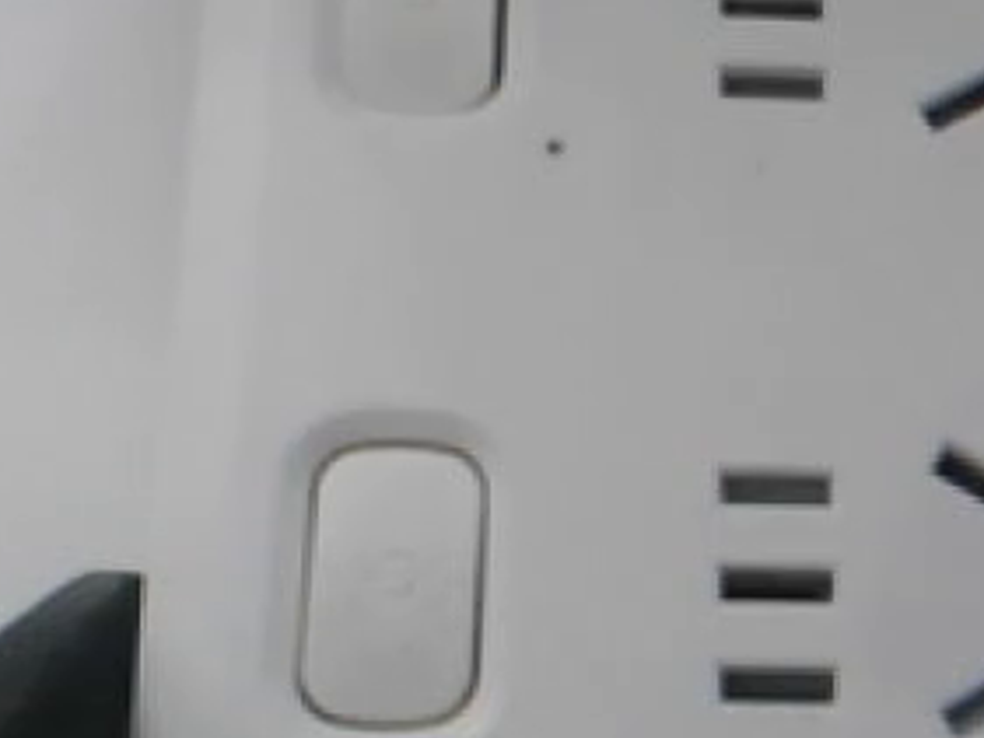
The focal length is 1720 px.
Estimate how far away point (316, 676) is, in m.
0.099
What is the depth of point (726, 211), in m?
0.107
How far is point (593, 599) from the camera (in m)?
0.100
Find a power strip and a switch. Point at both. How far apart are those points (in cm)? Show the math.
Power strip: at (684, 718), depth: about 9.8 cm
Switch: at (386, 641), depth: about 10.0 cm
Gap in the image plane: about 1.8 cm
Depth gap = 10.0 - 9.8 = 0.2 cm
Straight-line distance = sqrt(gap in the image plane^2 + depth gap^2) = sqrt(1.8^2 + 0.2^2) = 1.8 cm
